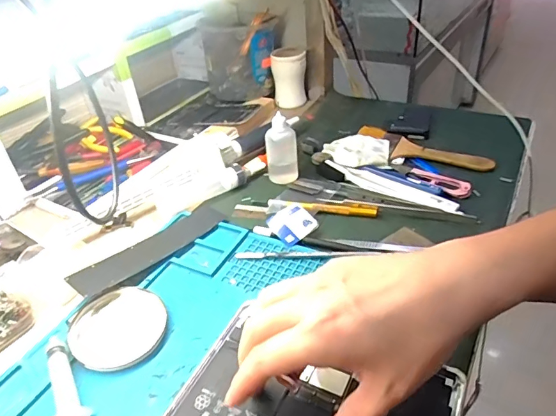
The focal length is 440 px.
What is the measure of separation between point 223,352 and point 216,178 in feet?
0.750

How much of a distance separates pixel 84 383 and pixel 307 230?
22.8cm

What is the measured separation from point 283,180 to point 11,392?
0.331m

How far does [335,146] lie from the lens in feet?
1.804

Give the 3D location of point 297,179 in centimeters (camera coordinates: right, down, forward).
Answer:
(2.3, -3.4, 51.3)

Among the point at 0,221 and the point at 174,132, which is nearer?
the point at 0,221

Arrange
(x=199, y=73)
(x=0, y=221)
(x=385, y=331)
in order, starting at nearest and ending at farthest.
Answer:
(x=385, y=331)
(x=0, y=221)
(x=199, y=73)

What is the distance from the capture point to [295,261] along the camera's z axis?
0.404 m

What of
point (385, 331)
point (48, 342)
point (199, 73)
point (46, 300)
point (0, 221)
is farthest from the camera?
point (199, 73)

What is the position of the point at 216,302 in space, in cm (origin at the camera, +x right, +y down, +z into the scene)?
(-5.2, 8.0, 37.3)

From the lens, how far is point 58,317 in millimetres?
403

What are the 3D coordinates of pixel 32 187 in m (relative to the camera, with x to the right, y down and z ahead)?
(-0.295, -0.025, 0.518)

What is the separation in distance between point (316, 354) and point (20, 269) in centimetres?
33.4

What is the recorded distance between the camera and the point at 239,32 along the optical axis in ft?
2.054

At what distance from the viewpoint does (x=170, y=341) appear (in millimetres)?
344

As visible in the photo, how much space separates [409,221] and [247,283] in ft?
0.569

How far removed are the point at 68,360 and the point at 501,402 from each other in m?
1.013

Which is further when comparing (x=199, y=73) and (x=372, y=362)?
(x=199, y=73)

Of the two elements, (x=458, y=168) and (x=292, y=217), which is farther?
(x=458, y=168)

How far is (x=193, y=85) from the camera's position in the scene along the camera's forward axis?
2.605 feet

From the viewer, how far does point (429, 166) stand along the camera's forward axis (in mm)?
507

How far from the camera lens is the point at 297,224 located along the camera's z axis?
434 millimetres

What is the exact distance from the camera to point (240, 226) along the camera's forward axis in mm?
450
